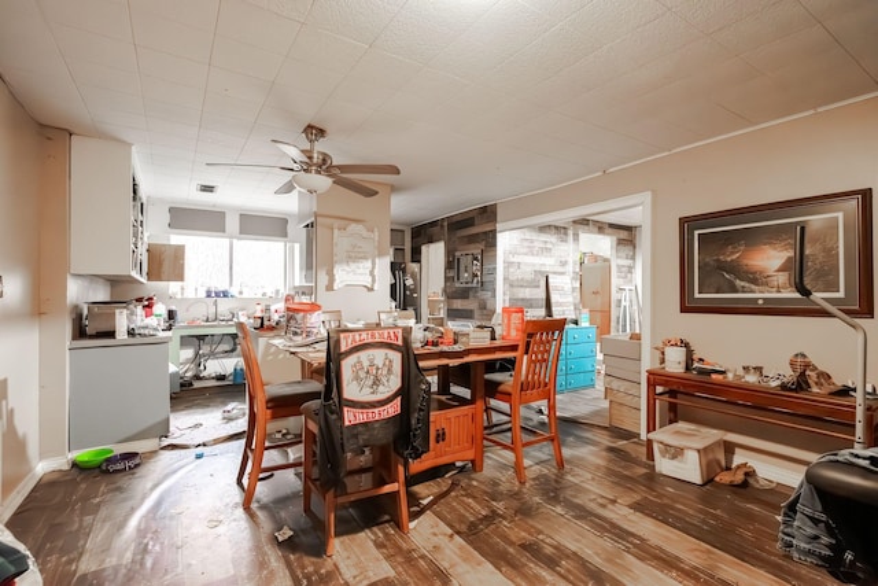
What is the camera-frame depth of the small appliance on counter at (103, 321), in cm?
329.5
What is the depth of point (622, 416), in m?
3.83
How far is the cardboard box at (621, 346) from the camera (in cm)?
389.6
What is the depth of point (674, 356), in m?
3.21
